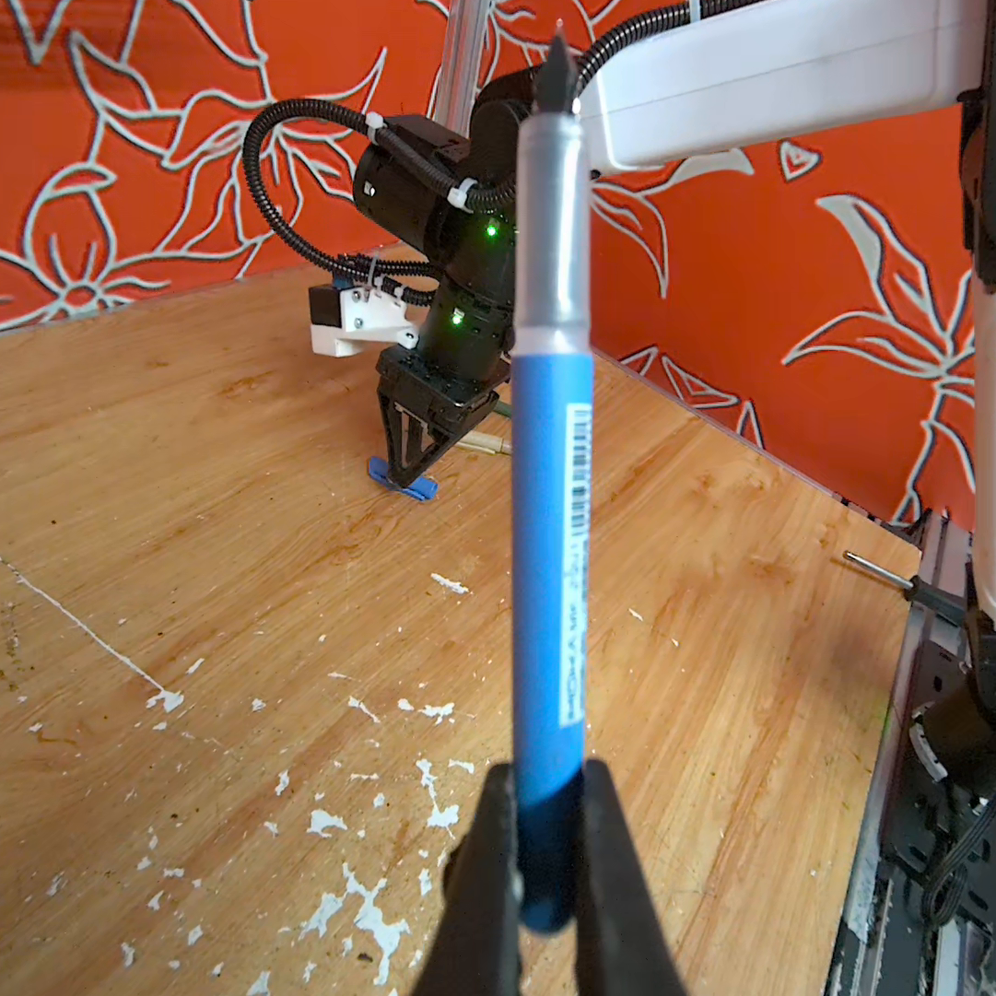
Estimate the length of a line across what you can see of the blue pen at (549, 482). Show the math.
Physical size ≈ 1.0 cm
Opposite edges: (512, 482), (590, 482)
Size in pixels = 590 − 512 = 78 px
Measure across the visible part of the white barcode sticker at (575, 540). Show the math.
Physical size ≈ 4.2 cm
Opposite edges: (571, 725), (579, 404)
Size in pixels = √((579 − 571)² + (725 − 404)²) = 321 px
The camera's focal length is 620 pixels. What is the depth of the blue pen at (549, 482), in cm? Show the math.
Distance from the camera = focal length × physical size ÷ size in pixels = 620 × 1.0 ÷ 78 = 7.9 cm
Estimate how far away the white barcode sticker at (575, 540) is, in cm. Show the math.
Distance from the camera = focal length × physical size ÷ size in pixels = 620 × 4.2 ÷ 321 = 8.1 cm
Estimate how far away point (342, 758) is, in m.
0.337
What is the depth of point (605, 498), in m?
0.556
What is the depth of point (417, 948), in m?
0.284
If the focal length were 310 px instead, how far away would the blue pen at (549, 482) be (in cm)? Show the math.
Distance from the camera = focal length × physical size ÷ size in pixels = 310 × 1.0 ÷ 78 = 4.0 cm
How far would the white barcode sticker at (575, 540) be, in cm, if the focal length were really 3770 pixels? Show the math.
Distance from the camera = focal length × physical size ÷ size in pixels = 3770 × 4.2 ÷ 321 = 49.3 cm
